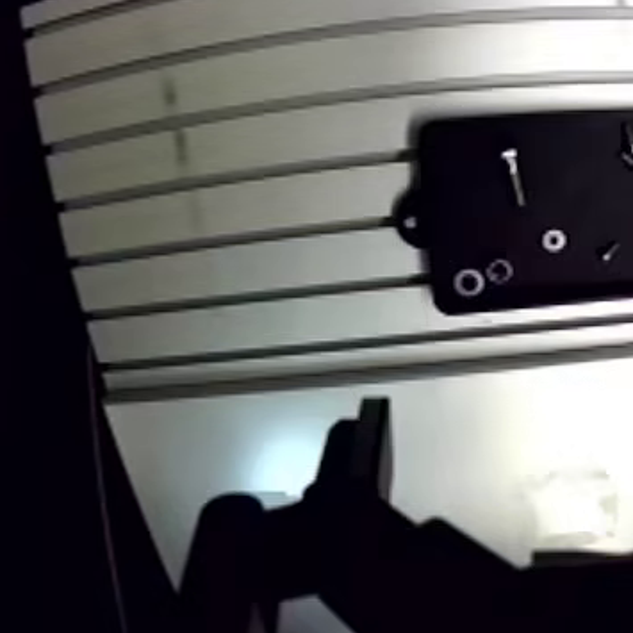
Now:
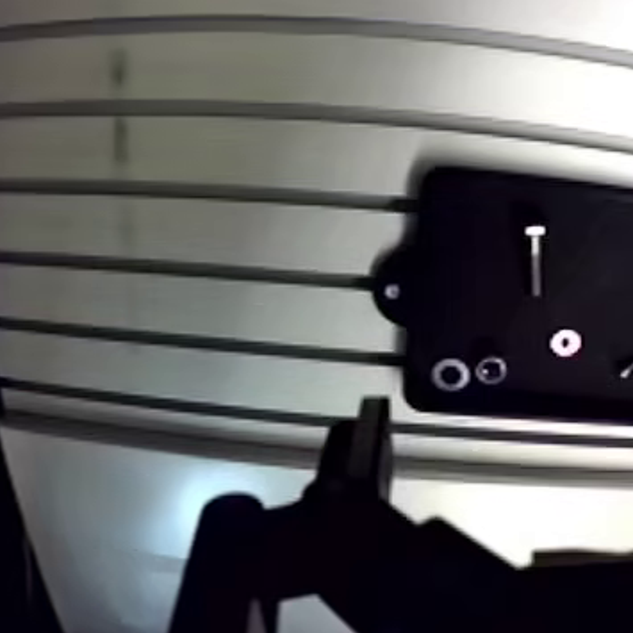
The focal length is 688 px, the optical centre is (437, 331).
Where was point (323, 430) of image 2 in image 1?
[376, 350]
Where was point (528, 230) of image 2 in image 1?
[504, 154]
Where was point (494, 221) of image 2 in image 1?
[479, 155]
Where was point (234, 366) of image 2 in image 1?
[297, 309]
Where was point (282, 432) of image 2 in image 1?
[345, 358]
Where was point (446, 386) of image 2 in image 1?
[467, 292]
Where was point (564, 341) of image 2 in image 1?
[552, 239]
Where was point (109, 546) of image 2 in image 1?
[210, 494]
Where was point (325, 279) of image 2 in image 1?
[358, 224]
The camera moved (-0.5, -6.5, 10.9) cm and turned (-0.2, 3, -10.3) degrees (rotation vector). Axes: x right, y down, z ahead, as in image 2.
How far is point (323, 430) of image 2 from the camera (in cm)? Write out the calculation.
Match in image 1: (376, 350)
Lens distortion: small
Corrected for the turn = (376, 350) rotated by (0.2, -3, 10.3) degrees = (337, 333)
Shift in y = 333 − 430 = -97 px
Pixels from centre = 333 − 331 = 2 px
Depth = (focal length × move down − pixels from centre × move ahead) / shift = (688 × (-6.5) − 2 × 10.9) / (-97) = (-4472 − 21.8) / (-97) = -4493.8 / (-97) = 46.3 cm
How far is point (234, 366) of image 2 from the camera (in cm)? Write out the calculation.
Match in image 1: (297, 309)
Lens distortion: too large to triangulate
Depth by eye ≈ 43.1 cm
